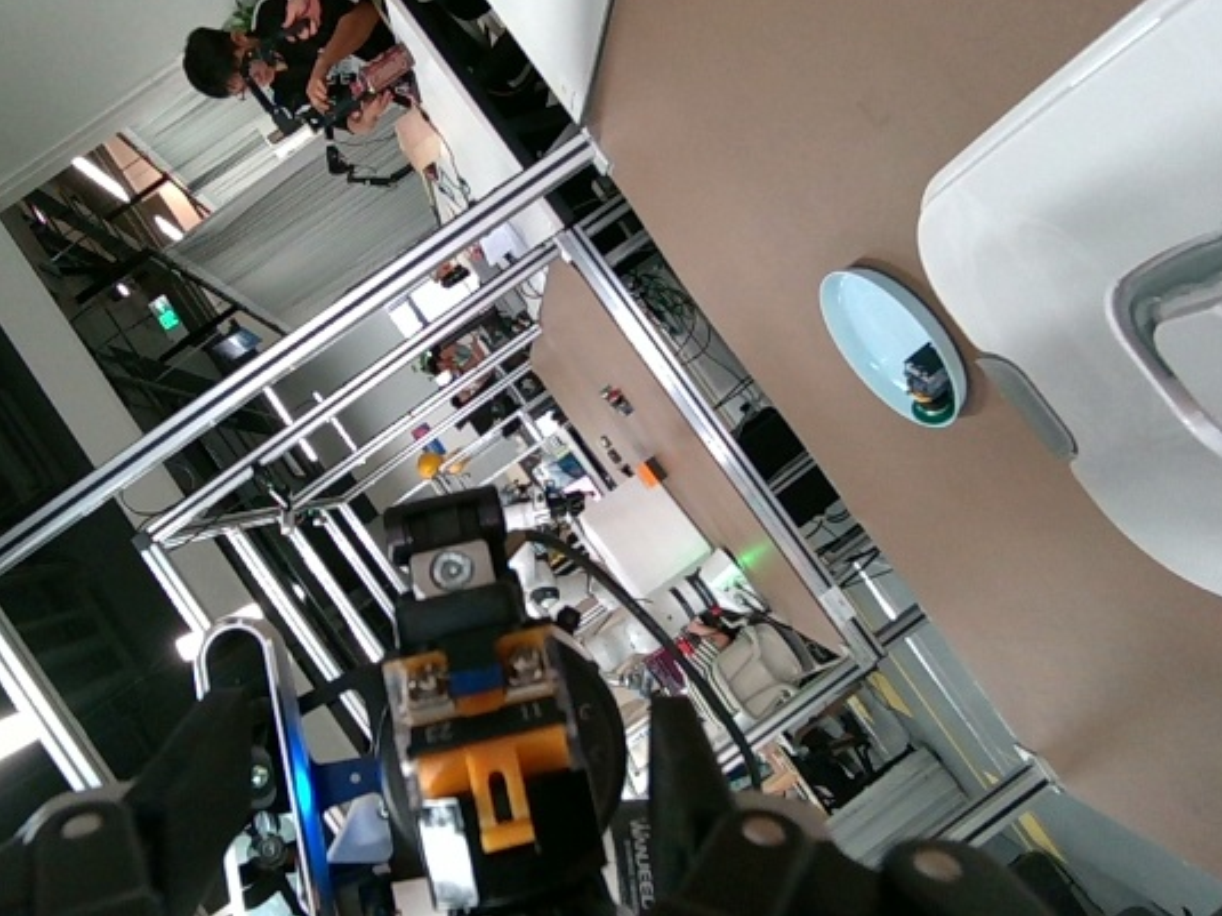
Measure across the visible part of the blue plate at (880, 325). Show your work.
Physical size ≈ 18.1 cm
Edge pixels: (826, 276), (960, 410)
Size in pixels = sqrt((960 - 826)^2 + (410 - 276)^2) = 190 px
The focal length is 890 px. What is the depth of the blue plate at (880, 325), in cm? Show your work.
Depth = focal length * physical size / size in pixels = 890 * 18.1 / 190 = 84.8 cm
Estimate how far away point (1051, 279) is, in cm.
36.7
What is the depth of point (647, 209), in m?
1.291
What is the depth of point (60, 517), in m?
1.314
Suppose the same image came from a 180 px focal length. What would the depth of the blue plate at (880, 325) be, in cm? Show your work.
Depth = focal length * physical size / size in pixels = 180 * 18.1 / 190 = 17.1 cm
